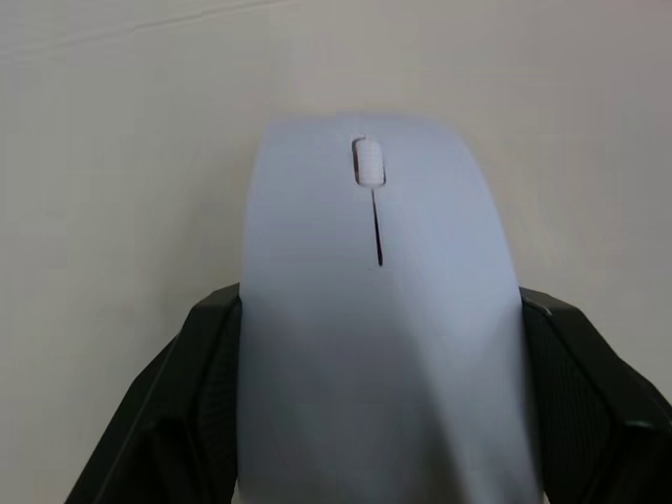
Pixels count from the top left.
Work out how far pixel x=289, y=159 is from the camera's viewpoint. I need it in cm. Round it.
roughly 10 cm

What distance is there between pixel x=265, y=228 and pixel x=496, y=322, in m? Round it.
roughly 0.05 m

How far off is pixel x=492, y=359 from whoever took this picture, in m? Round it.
roughly 0.08 m

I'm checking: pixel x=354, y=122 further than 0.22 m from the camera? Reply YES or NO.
NO

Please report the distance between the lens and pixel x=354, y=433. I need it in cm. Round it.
roughly 7 cm

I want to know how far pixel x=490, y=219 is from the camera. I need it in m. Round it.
roughly 0.09 m

